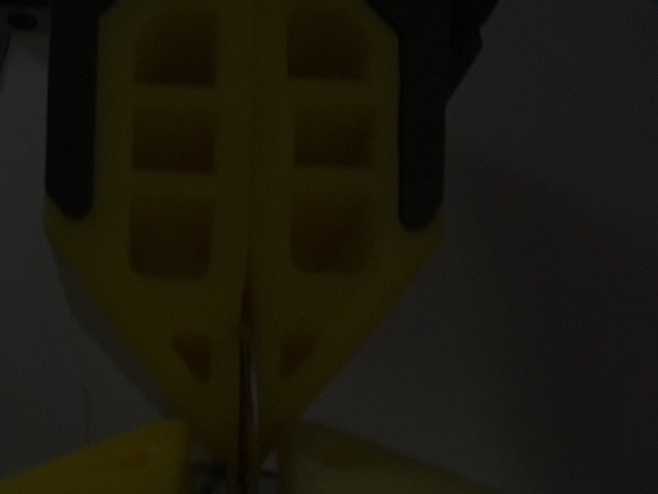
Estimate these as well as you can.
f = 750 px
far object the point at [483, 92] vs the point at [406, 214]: the point at [483, 92]
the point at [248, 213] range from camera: 0.093 m
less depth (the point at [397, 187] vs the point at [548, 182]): the point at [397, 187]
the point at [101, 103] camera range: 0.090 m
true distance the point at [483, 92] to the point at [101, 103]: 0.391 m
